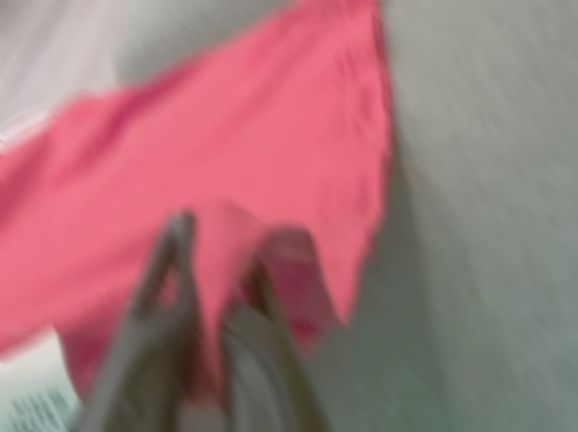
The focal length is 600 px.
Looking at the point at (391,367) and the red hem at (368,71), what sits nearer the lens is the point at (391,367).
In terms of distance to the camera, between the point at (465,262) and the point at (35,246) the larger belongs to the point at (35,246).
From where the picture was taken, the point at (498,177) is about 212 mm away.
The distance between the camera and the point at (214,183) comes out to 257 mm.
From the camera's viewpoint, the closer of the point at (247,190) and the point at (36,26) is the point at (247,190).
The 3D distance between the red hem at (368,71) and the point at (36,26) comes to 2246 mm.
